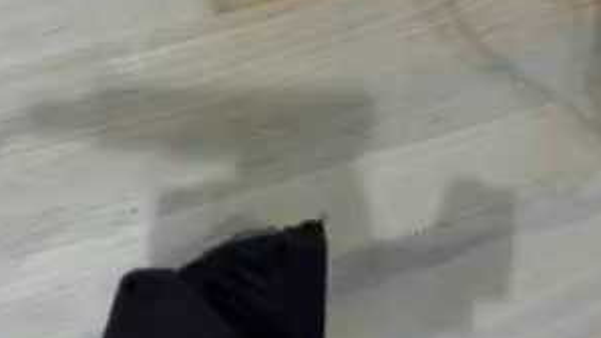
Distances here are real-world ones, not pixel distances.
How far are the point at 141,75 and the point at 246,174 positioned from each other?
0.237 ft

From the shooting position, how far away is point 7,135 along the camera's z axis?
1.199 ft

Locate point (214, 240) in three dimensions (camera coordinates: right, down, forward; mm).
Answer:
(-45, 37, 381)

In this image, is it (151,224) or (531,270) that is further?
(531,270)

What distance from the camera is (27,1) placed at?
1.200 ft

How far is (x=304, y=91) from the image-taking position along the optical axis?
15.17 inches

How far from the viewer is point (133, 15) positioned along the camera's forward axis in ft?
1.223

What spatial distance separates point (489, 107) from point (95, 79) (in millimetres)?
208

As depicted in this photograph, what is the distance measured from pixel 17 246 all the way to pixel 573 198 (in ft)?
0.978

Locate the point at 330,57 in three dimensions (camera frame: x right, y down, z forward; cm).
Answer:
(1.6, -5.9, 38.7)

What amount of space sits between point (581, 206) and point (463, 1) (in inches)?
5.24

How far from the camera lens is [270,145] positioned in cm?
38.4

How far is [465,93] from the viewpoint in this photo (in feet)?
1.305

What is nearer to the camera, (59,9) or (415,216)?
(59,9)

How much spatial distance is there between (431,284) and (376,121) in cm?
9.4

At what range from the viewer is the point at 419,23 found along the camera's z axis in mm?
394

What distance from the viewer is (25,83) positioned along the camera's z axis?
1.201ft

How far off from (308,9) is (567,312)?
0.731ft

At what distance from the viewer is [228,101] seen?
38.0 cm

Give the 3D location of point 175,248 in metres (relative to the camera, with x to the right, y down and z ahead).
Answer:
(-0.064, 0.041, 0.378)
